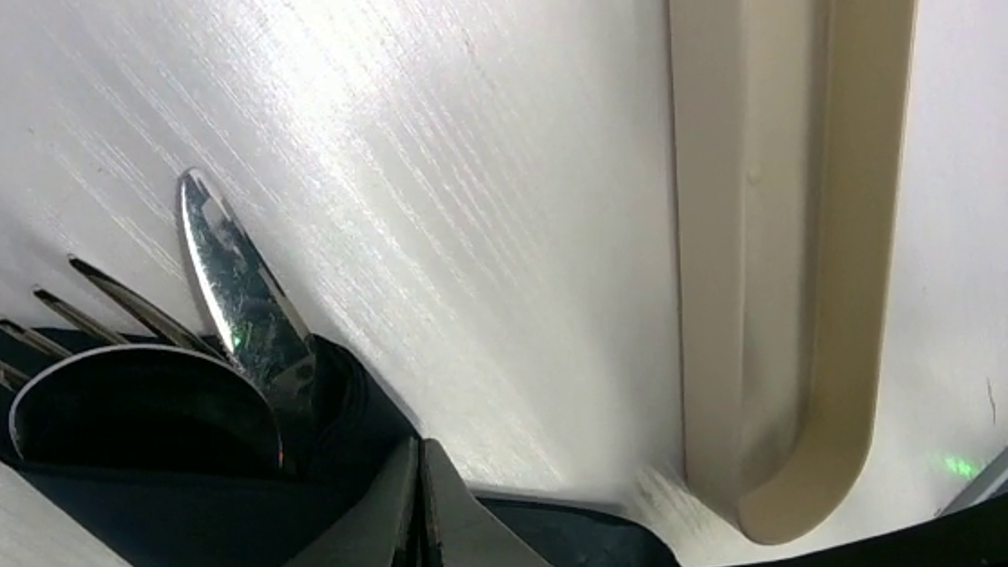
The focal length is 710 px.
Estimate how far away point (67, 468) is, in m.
0.12
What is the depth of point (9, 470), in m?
0.12
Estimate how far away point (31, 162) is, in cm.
10.8
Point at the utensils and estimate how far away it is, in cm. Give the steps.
Location: (234, 299)
Edge pixels: (178, 202), (312, 412)
Span in the image = √((312 − 178)² + (412 − 202)²) = 249 px
Actual span ≈ 4.4 cm
Distance = focal length × actual span / span in the image = 710 × 4.4 / 249 = 12.5 cm
